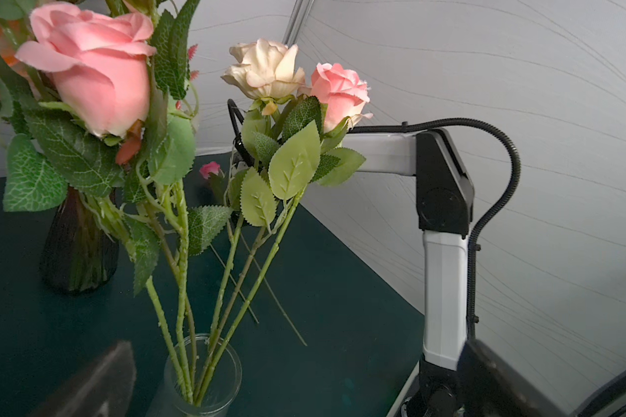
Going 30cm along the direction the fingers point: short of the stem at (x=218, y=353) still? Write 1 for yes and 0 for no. 0
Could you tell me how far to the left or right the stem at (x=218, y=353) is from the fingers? left 7cm
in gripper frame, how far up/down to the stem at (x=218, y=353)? down 19cm
